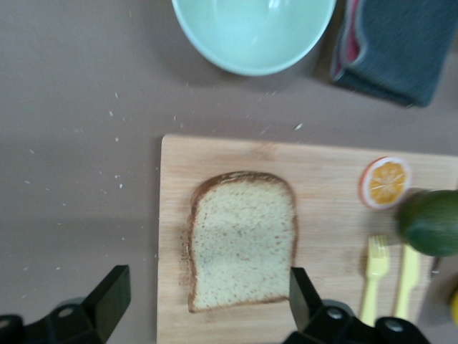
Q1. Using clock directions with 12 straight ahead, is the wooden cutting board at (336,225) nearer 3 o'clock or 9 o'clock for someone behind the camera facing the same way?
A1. 3 o'clock

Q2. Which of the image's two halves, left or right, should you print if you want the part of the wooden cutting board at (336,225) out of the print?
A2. Left

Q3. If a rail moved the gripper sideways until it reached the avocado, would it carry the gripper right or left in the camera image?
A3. Right

